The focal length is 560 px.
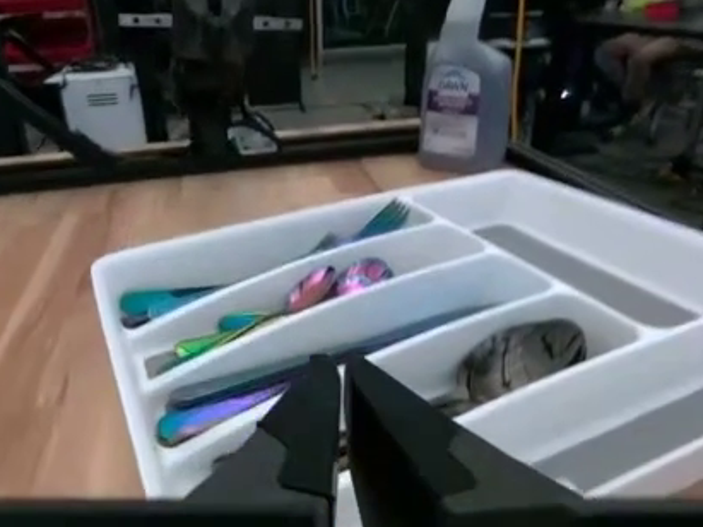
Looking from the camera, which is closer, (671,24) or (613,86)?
(671,24)

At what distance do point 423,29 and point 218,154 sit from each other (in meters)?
2.14

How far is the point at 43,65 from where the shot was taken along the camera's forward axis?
204.5 centimetres

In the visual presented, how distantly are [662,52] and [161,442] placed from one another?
4.02 m

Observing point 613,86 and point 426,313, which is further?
point 613,86

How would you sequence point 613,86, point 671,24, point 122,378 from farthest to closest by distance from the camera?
point 613,86 → point 671,24 → point 122,378

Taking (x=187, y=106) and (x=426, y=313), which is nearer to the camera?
(x=426, y=313)

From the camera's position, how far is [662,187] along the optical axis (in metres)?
3.16

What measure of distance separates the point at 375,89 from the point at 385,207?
4795 millimetres

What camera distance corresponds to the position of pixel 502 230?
53.3 centimetres

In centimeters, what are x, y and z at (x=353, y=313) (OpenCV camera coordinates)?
(0.0, 3.2, 34.9)

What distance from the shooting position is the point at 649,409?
0.32m

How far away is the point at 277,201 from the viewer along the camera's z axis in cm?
61.3

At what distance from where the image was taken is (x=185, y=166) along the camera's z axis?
0.70m

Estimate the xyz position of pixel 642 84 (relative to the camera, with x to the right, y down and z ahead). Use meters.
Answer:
(1.768, -1.095, 3.671)

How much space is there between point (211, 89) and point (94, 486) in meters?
0.51

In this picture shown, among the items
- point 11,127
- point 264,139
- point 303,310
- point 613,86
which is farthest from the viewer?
point 613,86

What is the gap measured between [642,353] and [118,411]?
285mm

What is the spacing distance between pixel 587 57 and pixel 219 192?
11.706 feet

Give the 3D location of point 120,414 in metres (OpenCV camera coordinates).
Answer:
(-0.134, 0.088, 0.306)

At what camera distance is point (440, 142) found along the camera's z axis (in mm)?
691

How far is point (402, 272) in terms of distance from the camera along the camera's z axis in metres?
0.43

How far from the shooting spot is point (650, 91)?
3684mm
